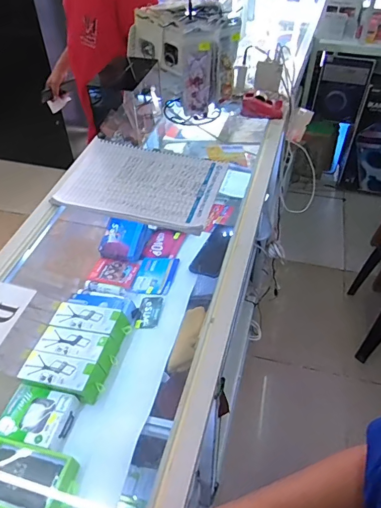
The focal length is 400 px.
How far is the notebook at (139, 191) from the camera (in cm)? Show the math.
Opposite edges: (71, 172), (213, 203)
Actual span: about 28.4 cm
Apparent span = sqrt((213 - 71)^2 + (203 - 172)^2) = 145 px
Depth = focal length * actual span / apparent span = 400 * 28.4 / 145 = 78.3 cm
